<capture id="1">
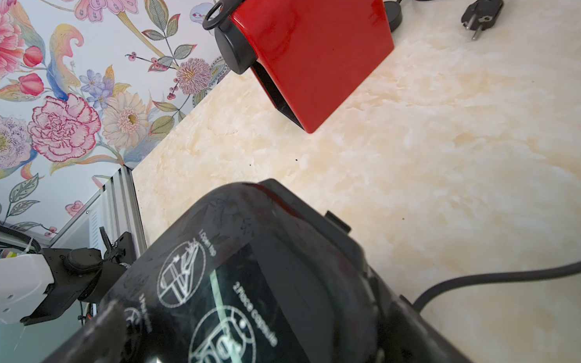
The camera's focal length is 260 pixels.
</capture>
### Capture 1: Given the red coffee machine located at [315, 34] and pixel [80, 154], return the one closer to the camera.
the red coffee machine located at [315, 34]

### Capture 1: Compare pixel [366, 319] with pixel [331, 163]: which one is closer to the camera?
pixel [366, 319]

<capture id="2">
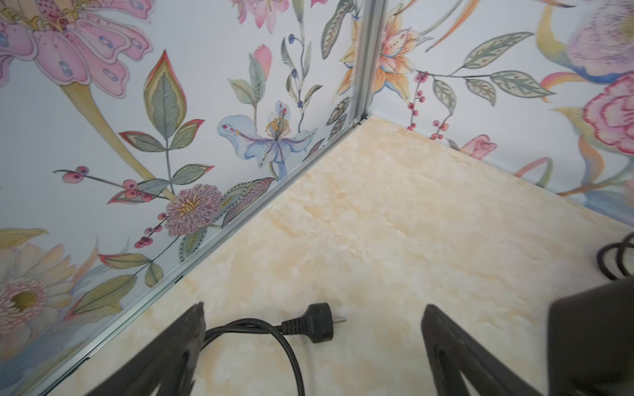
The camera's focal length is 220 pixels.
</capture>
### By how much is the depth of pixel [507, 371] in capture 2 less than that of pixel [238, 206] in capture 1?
36 millimetres

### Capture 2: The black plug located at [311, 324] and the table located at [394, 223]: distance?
197 millimetres

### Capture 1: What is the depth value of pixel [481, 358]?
240 millimetres

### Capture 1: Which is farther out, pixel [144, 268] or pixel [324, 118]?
pixel [324, 118]

